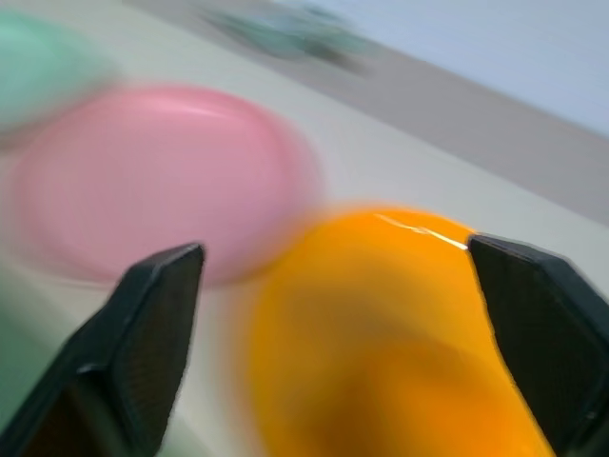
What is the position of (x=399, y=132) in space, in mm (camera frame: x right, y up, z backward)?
(103, 99, -389)

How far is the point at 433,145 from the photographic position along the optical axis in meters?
0.383

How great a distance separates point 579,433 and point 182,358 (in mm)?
77

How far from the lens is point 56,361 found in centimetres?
5.8

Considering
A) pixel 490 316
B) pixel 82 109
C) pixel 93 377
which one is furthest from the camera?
pixel 82 109

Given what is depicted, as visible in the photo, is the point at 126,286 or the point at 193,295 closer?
the point at 126,286

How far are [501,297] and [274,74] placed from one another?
40.2 centimetres

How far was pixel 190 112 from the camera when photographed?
1.077 ft

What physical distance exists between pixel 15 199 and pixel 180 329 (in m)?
0.232

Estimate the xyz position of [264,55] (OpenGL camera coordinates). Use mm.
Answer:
(-44, 214, -462)

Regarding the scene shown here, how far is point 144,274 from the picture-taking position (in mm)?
72

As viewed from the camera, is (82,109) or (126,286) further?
(82,109)

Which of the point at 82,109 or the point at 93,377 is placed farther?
the point at 82,109

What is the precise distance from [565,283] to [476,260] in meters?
0.028

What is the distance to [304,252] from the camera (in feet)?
0.777

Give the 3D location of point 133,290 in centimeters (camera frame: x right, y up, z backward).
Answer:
(-3.0, -1.1, -6.8)

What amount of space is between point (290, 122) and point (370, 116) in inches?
3.74

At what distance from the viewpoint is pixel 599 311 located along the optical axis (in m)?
0.063

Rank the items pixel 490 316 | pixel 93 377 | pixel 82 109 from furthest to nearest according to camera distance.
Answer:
pixel 82 109 → pixel 490 316 → pixel 93 377

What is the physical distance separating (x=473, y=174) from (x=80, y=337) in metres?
0.364

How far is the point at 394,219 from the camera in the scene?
0.865 feet

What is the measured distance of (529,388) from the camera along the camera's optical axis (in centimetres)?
7.7

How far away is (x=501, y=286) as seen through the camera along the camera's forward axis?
85mm
